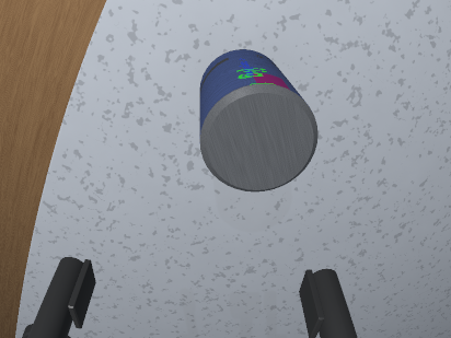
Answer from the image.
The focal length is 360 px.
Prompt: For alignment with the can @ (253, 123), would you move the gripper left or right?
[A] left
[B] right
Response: [B] right

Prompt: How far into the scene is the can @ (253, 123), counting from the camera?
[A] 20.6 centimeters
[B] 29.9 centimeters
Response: [A] 20.6 centimeters

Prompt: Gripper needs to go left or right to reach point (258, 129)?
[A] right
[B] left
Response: [A] right

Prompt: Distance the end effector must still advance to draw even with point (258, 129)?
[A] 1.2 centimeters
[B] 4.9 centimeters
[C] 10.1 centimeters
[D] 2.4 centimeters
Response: [C] 10.1 centimeters

